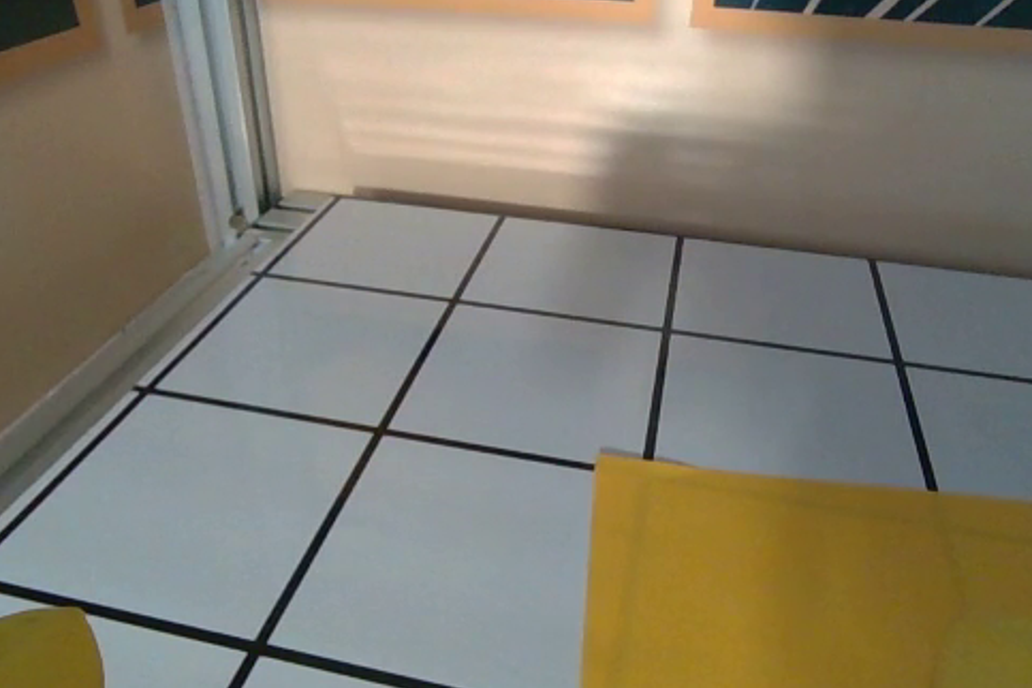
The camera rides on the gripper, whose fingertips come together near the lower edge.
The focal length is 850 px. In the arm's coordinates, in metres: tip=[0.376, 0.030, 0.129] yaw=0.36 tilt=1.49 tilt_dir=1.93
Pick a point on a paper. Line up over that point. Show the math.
Paper: pixel (849, 644)
Going straight down, the gripper lands: below the picture
Gap right in the picture ≈ 0.100 m
Gap up in the picture ≈ 0.101 m
Picture right, in the arm's axes = (cos(yaw), sin(yaw)) = (cos(0.36), sin(0.36)) = (0.936, 0.352)
Picture up, in the arm's axes = (-sin(yaw), cos(yaw)) = (-0.352, 0.936)
Move = gap right · picture right + gap up · picture up = 0.100 · (0.936, 0.352) + 0.101 · (-0.352, 0.936) = (0.058, 0.130) m
New position = tip + move = (0.376, 0.030) + (0.058, 0.130) = (0.434, 0.160) m
Length of the move = √(0.058² + 0.130²) = 0.142 m
Already lined up (within 0.02 m)? 0.142 ≥ 0.02, so no
